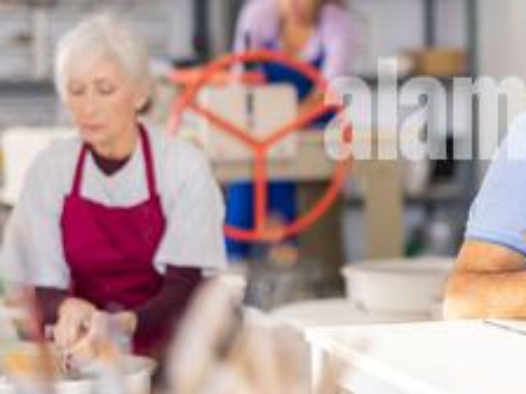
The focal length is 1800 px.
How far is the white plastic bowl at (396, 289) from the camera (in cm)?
453.1
